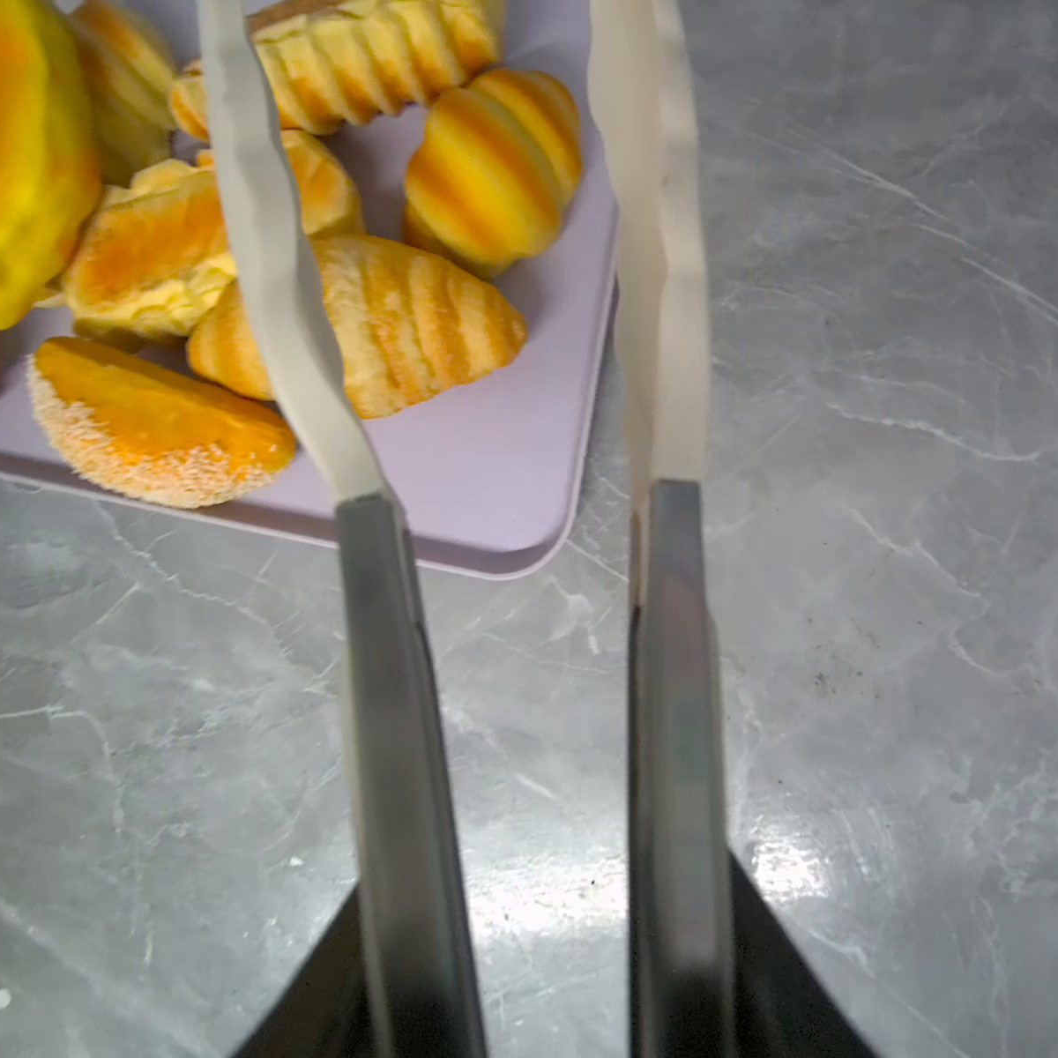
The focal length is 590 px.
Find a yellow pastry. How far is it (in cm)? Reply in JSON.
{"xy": [495, 163], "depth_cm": 23.2}
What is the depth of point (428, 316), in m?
0.23
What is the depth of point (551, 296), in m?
0.28
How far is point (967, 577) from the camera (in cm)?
24.7
